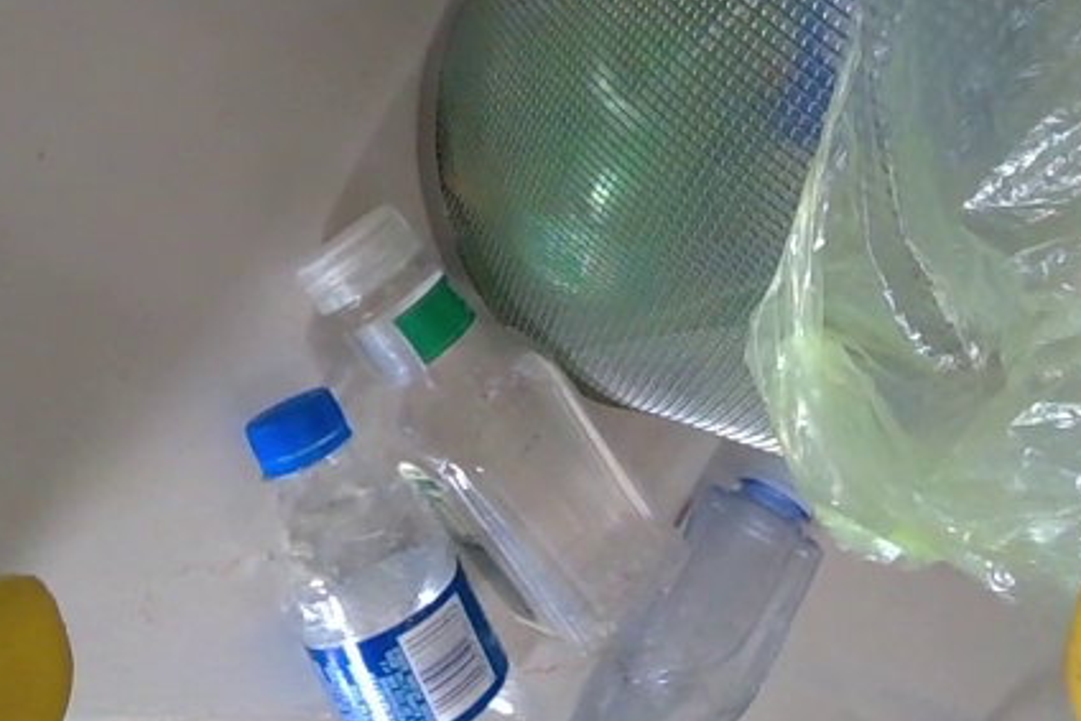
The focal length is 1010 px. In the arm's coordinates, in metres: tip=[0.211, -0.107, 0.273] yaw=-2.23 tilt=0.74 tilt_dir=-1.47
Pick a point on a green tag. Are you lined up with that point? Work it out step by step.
Green tag: at (439, 317)
Where the gripper would land if lowered vertically: (109, 397)
Error right in the picture ~ 0.096 m
Error up in the picture ~ 0.023 m
Picture right, in the arm's axes = (cos(yaw), sin(yaw)) = (cos(-2.23), sin(-2.23)) = (-0.612, -0.790)
Picture up, in the arm's axes = (-sin(yaw), cos(yaw)) = (0.790, -0.612)
Move = error right * picture right + error up * picture up = 0.096 * (-0.612, -0.790) + 0.023 * (0.790, -0.612) = (-0.041, -0.090) m
New position = tip + move = (0.211, -0.107) + (-0.041, -0.090) = (0.170, -0.197) m
Length of the move = sqrt((-0.041)**2 + (-0.090)**2) = 0.099 m
Lined up (within 0.02 m)? 0.099 >= 0.02, so no
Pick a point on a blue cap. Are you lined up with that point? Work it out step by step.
Blue cap: at (299, 431)
Where the gripper would land if lowered vertically: (109, 397)
Error right in the picture ~ 0.051 m
Error up in the picture ~ -0.012 m
Picture right, in the arm's axes = (cos(yaw), sin(yaw)) = (cos(-2.23), sin(-2.23)) = (-0.612, -0.790)
Picture up, in the arm's axes = (-sin(yaw), cos(yaw)) = (0.790, -0.612)
Move = error right * picture right + error up * picture up = 0.051 * (-0.612, -0.790) + (-0.012) * (0.790, -0.612) = (-0.041, -0.033) m
New position = tip + move = (0.211, -0.107) + (-0.041, -0.033) = (0.170, -0.140) m
Length of the move = sqrt((-0.041)**2 + (-0.033)**2) = 0.053 m
Lined up (within 0.02 m)? 0.053 >= 0.02, so no
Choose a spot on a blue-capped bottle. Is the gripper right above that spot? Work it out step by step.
Blue-capped bottle: at (406, 650)
Where the gripper would land if lowered vertically: (109, 397)
Error right in the picture ~ 0.076 m
Error up in the picture ~ -0.079 m
Picture right, in the arm's axes = (cos(yaw), sin(yaw)) = (cos(-2.23), sin(-2.23)) = (-0.612, -0.790)
Picture up, in the arm's axes = (-sin(yaw), cos(yaw)) = (0.790, -0.612)
Move = error right * picture right + error up * picture up = 0.076 * (-0.612, -0.790) + (-0.079) * (0.790, -0.612) = (-0.109, -0.012) m
New position = tip + move = (0.211, -0.107) + (-0.109, -0.012) = (0.102, -0.119) m
Length of the move = sqrt((-0.109)**2 + (-0.012)**2) = 0.110 m
Lined up (within 0.02 m)? 0.110 >= 0.02, so no
